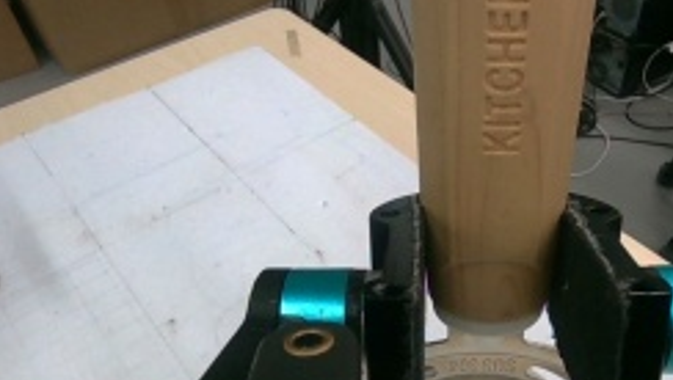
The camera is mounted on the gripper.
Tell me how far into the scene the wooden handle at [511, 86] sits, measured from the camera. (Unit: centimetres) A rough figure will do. 8
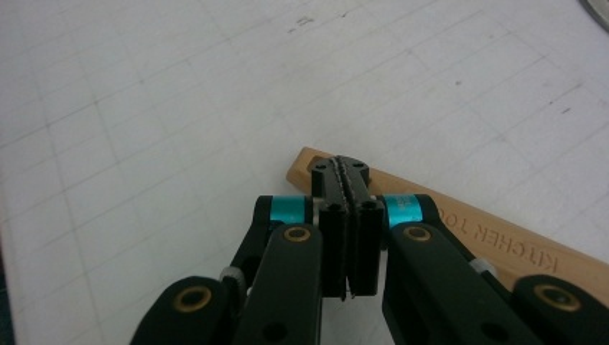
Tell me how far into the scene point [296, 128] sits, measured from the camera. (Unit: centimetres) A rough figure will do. 13
